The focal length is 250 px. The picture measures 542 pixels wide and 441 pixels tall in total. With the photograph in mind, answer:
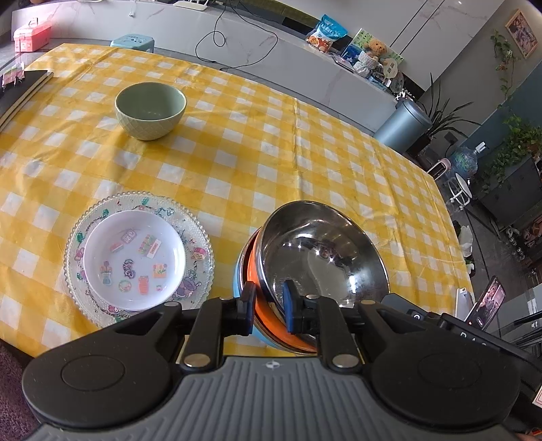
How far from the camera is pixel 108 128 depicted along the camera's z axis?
0.282 meters

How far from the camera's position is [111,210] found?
221mm

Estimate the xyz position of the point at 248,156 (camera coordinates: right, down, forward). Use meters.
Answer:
(-0.034, -0.105, 0.363)

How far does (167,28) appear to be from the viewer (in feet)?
3.430

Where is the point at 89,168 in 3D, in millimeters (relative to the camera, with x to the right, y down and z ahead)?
(-220, -71, 243)

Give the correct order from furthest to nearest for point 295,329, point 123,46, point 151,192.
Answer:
point 123,46 → point 151,192 → point 295,329

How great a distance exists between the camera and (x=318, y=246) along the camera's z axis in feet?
0.696

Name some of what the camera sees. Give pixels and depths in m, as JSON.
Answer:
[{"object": "steel bowl", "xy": [322, 257], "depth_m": 0.211}, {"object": "green bowl", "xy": [150, 110], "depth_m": 0.305}, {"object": "decorated plates", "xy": [135, 261], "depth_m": 0.208}]

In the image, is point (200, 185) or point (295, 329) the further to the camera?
point (200, 185)

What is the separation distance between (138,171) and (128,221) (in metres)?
0.087

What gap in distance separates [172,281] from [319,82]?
156.3cm

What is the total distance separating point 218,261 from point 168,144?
17.7cm

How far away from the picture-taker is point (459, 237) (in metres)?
0.920

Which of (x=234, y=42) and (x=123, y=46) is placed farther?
(x=234, y=42)

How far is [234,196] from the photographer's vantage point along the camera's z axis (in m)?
0.315

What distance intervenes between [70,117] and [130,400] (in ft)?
1.315

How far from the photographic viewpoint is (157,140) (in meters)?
0.308

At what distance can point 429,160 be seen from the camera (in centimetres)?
187.8
